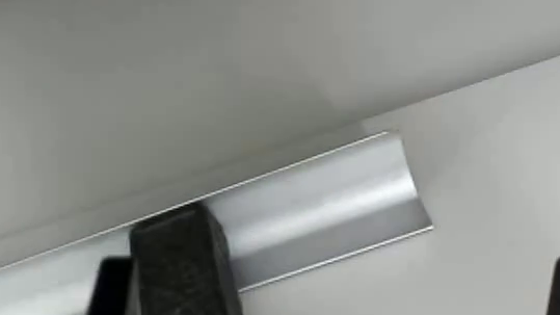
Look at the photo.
How far away from the viewer does the spot at x=414, y=243 sit? Round it. Answer: 17 inches
is the spot at x=83, y=290 nearer to camera compared to the spot at x=486, y=41
Write 1 for yes and 0 for no. Answer: 1
Work out how far the spot at x=266, y=221 is from the camera's viewpoint. Round it. Answer: 18 inches
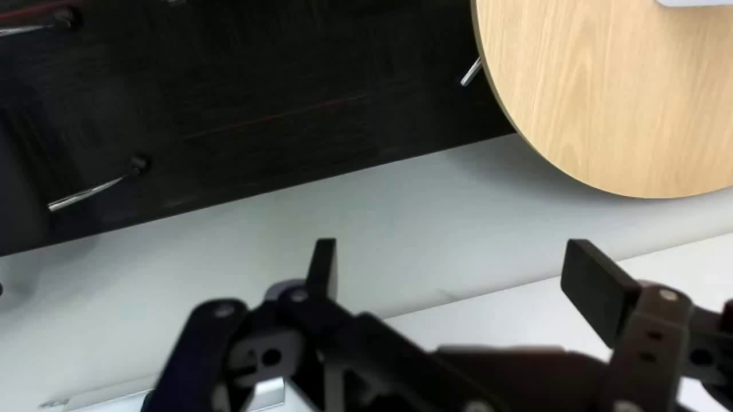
How far away from the viewer does the spot at x=596, y=321 sit? Round it. Answer: 5 inches
is the spot at x=682, y=318 nearer to camera compared to the spot at x=90, y=140
Write 1 for yes and 0 for no. Answer: 1
Work out how far the spot at x=538, y=99 is from the camera's viewpoint. Round it. Answer: 25 inches
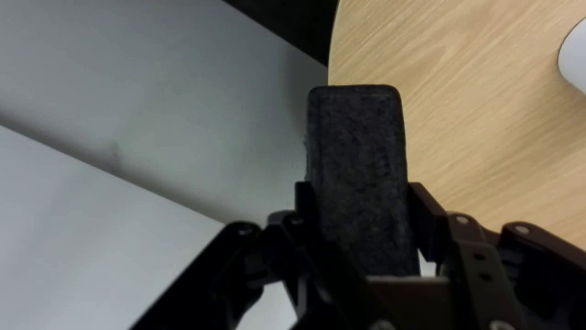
How far away from the viewer does the spot at x=373, y=33 sit? Round it. Answer: 15 inches
is the spot at x=376, y=256 nearer to camera compared to the spot at x=477, y=132
Write 1 for yes and 0 for no. Answer: 1
Work out how far the spot at x=170, y=246 is from the camera's viewpoint. Round it. Answer: 14 inches
